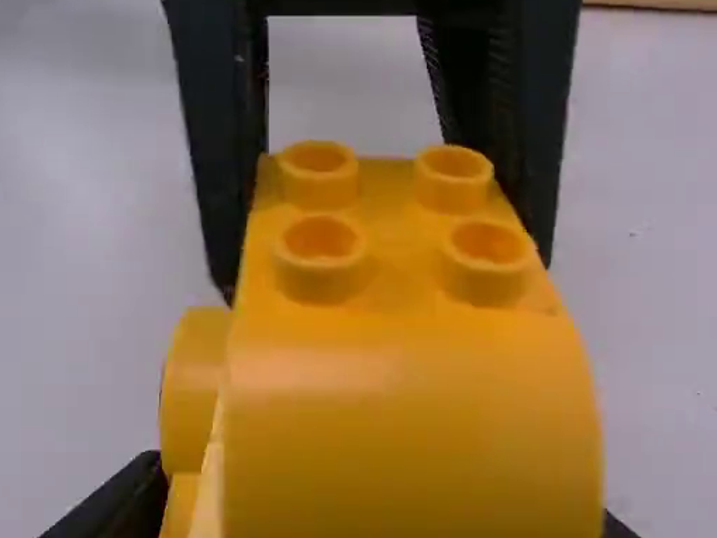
point x=52, y=465 minus point x=365, y=204 depth (millimeters): 43
the yellow assembly seen at x=407, y=428 depth (millimeters): 44
point x=620, y=49 to the yellow assembly seen at x=407, y=428 straight line (millimeters): 303
